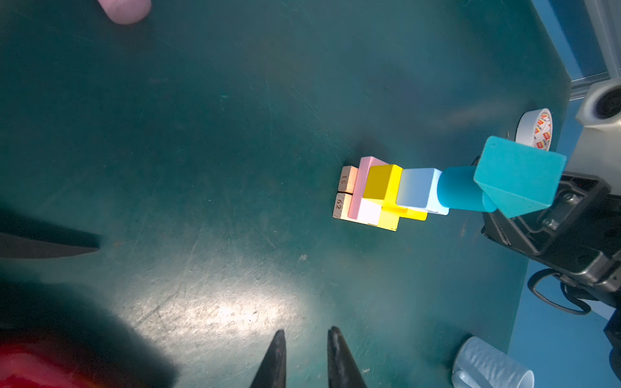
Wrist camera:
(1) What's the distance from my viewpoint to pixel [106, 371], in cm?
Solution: approximately 13.9 cm
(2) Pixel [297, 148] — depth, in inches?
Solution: approximately 8.0 in
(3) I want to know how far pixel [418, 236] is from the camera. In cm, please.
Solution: approximately 30.9 cm
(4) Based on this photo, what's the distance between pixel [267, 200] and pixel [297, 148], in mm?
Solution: approximately 53 mm
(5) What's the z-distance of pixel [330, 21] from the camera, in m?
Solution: approximately 0.202 m
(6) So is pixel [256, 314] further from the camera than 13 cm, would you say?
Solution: yes
